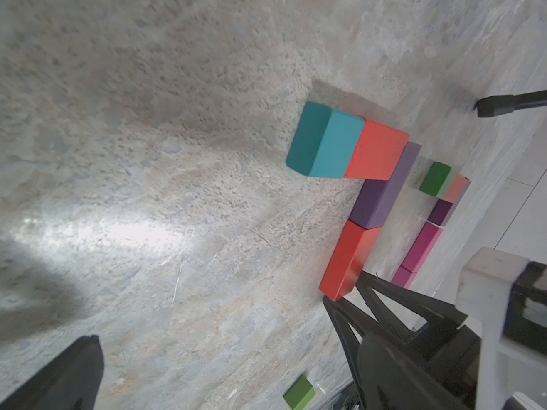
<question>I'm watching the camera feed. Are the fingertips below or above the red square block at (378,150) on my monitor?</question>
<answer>In the image, the fingertips are below the red square block at (378,150).</answer>
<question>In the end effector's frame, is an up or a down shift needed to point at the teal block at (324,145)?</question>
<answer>You'd move up.</answer>
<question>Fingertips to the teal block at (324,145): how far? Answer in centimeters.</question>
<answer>Close to 8.3 cm.</answer>
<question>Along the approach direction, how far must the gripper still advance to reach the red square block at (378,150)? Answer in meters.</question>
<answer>Close to 0.083 m.</answer>
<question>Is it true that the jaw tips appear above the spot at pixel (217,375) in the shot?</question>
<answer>Yes.</answer>
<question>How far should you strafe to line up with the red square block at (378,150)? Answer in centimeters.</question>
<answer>About 8.0 cm to the right.</answer>
